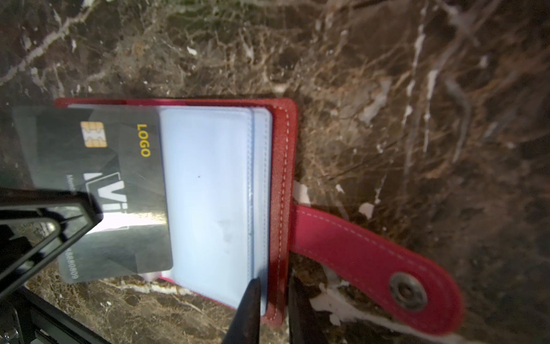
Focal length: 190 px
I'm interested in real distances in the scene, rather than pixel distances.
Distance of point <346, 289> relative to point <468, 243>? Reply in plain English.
I get 48 mm.
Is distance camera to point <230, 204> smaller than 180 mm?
Yes.
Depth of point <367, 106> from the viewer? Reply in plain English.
Its depth is about 73 mm.
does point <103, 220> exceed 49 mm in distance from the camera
Yes.
